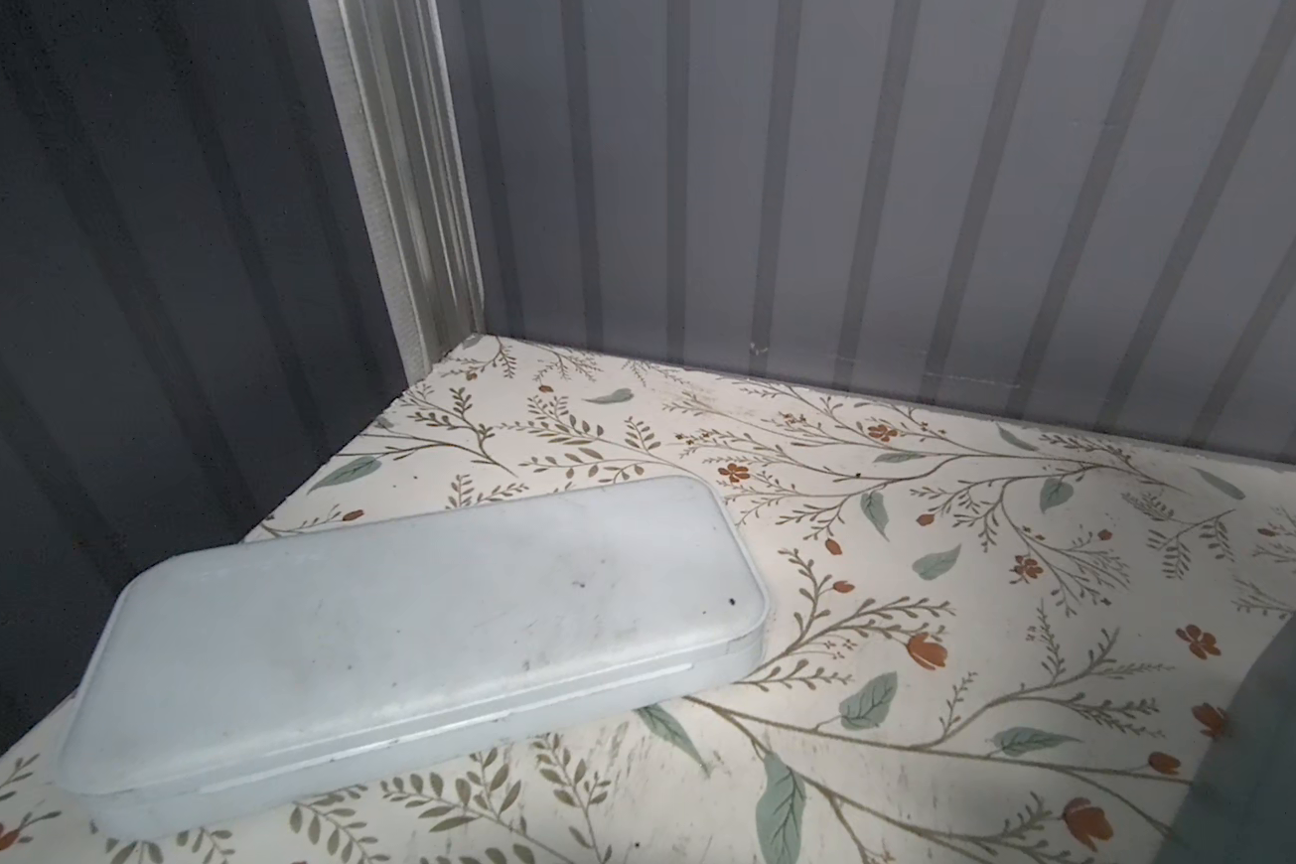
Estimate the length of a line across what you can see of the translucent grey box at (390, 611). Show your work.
Actual span ≈ 8.7 cm
Endpoints: (366, 523), (433, 763)
Span in the image = sqrt((433 - 366)^2 + (763 - 523)^2) = 249 px
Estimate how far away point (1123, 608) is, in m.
0.285
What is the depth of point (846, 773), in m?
0.220
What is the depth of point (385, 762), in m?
0.200
